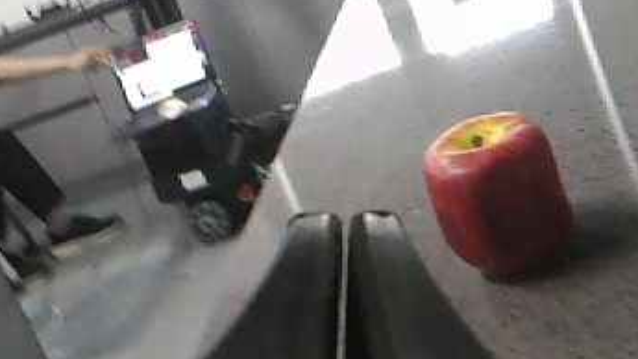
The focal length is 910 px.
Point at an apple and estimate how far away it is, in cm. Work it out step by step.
Location: (492, 180)
Opposite edges: (471, 117), (522, 270)
Apparent span = √((522 - 471)² + (270 - 117)²) = 161 px
Physical span ≈ 7.6 cm
Depth = focal length · physical span / apparent span = 910 · 7.6 / 161 = 43.0 cm
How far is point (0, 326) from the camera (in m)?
2.289
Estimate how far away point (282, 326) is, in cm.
9.1
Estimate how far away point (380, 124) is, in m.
0.743
